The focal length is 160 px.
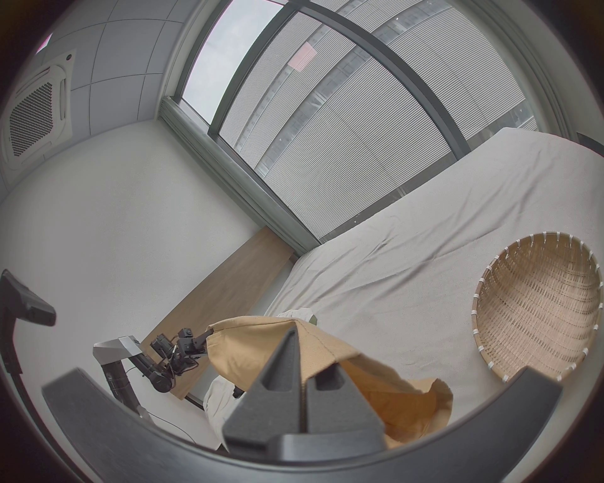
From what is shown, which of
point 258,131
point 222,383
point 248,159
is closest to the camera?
point 222,383

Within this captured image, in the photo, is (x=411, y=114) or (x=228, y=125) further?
(x=228, y=125)

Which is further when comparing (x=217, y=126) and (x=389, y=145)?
(x=217, y=126)

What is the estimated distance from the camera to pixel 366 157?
104.0cm

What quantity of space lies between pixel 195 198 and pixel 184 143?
2.522 ft

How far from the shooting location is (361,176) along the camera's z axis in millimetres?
1124

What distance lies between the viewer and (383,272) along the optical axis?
1.855 ft

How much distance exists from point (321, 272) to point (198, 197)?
1289mm

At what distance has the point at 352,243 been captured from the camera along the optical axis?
98.7 cm

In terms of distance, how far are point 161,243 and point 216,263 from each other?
452 millimetres

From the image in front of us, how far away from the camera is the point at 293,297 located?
38.58 inches

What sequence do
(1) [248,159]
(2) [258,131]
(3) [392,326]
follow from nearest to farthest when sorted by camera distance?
(3) [392,326] → (2) [258,131] → (1) [248,159]

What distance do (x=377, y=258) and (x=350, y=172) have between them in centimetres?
76.9

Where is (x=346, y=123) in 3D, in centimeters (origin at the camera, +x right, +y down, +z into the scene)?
(31.9, -83.5, 96.7)

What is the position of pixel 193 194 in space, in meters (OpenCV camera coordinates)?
(-1.003, -0.440, 1.308)

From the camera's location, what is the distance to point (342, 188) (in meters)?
1.234

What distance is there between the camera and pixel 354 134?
3.239 ft

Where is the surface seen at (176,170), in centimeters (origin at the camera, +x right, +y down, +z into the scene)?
(-123.7, -70.4, 128.3)

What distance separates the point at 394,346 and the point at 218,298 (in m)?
1.070

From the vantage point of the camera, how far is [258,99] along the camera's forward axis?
1.084m

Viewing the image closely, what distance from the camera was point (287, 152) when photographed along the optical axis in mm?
1267

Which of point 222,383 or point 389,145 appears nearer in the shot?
point 222,383

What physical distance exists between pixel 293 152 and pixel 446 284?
4.363 feet
